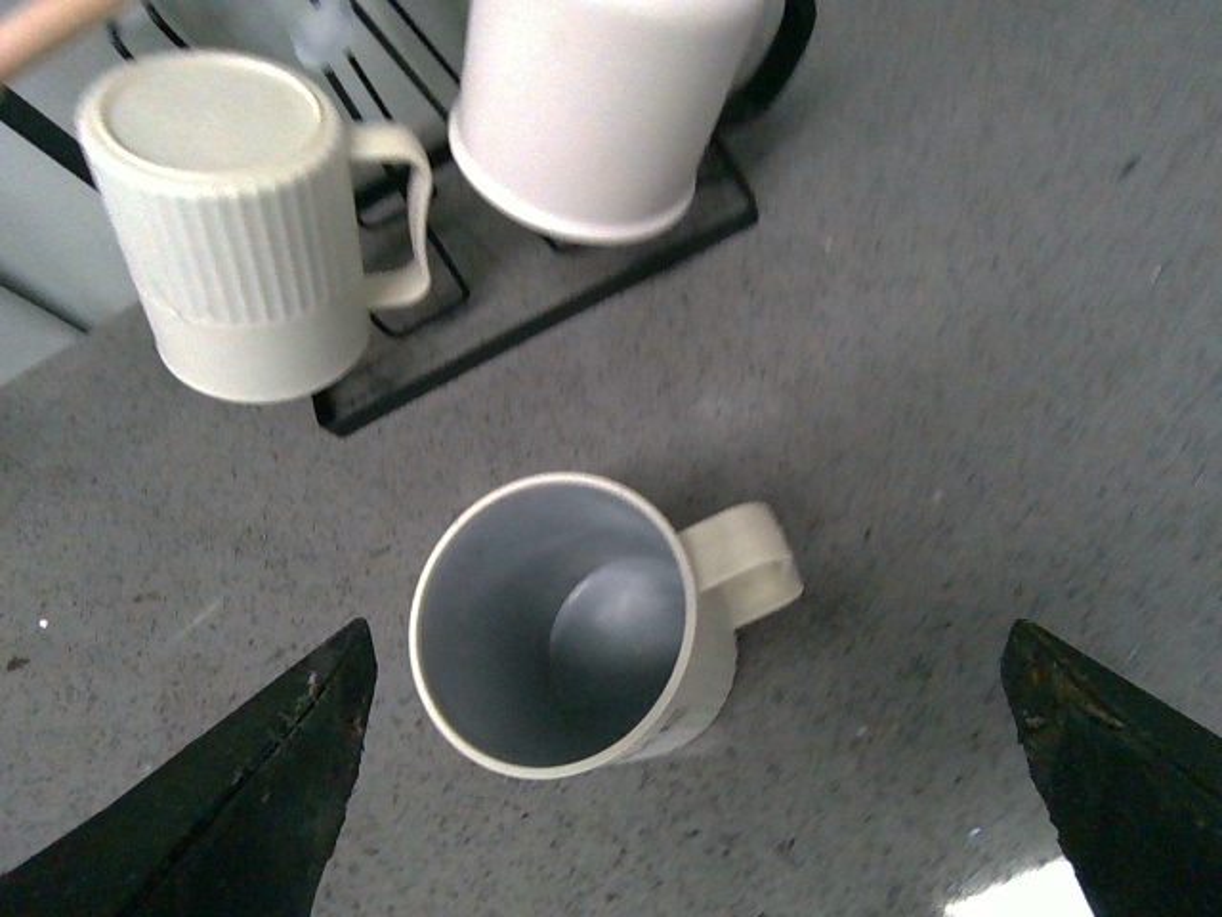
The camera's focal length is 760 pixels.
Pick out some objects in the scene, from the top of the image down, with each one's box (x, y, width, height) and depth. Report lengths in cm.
white mug: [449, 0, 366, 245]; 23.1 cm
black dish rack: [0, 0, 758, 436]; 37.1 cm
white mug: [76, 52, 356, 351]; 22.3 cm
white mug: [409, 474, 393, 305]; 30.5 cm

